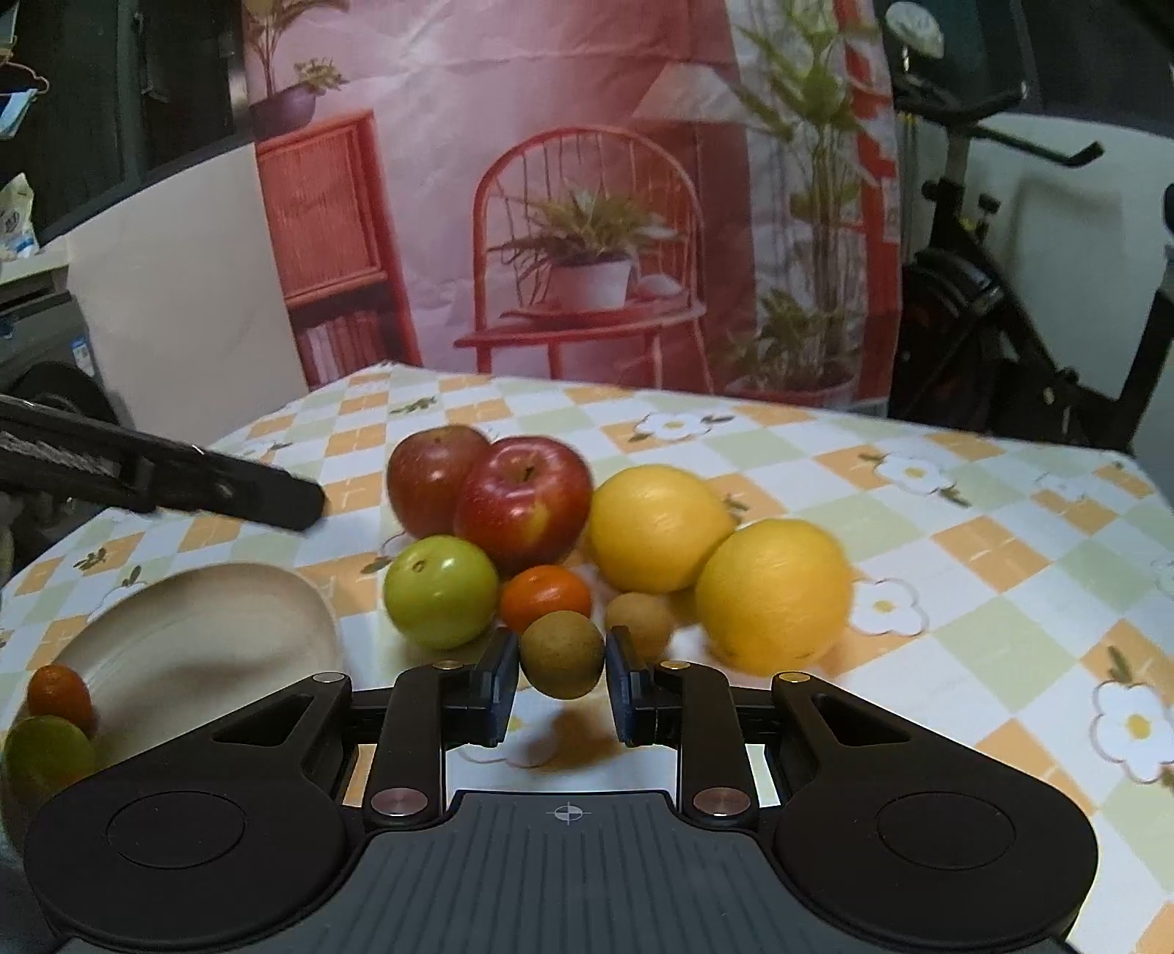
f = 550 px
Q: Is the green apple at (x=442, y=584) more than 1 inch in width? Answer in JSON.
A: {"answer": true}
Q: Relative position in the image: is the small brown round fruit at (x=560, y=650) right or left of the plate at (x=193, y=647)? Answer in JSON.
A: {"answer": "right"}
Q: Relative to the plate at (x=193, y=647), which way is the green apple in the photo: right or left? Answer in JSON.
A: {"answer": "right"}
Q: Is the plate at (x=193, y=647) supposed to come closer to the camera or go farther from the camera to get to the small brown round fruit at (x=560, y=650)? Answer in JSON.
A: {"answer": "closer"}
